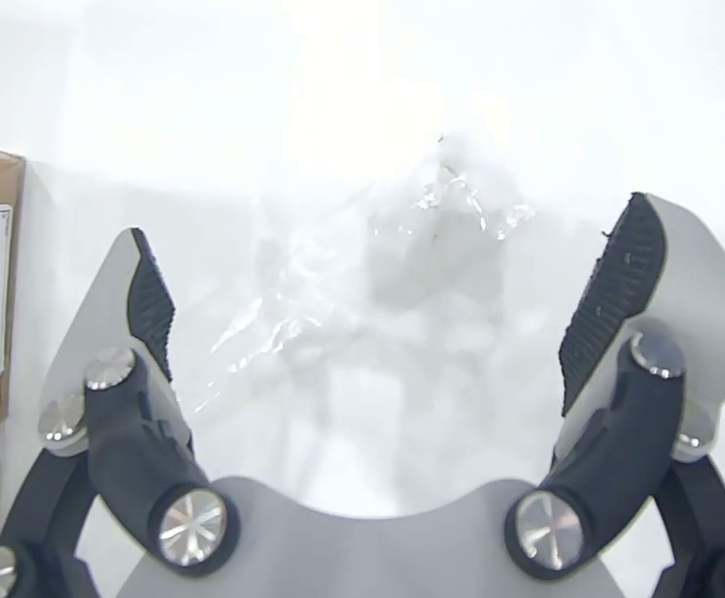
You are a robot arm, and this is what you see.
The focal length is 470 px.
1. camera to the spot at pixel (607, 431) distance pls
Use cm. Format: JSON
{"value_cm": 7.1}
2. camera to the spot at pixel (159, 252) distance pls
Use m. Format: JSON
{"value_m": 0.193}
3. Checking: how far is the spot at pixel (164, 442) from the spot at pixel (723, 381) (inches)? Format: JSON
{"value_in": 3.5}
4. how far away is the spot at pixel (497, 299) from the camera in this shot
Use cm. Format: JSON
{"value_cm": 17.0}
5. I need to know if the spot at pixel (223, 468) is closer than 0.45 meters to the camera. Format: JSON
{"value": true}
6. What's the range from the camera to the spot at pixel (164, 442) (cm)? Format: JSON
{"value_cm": 7.5}
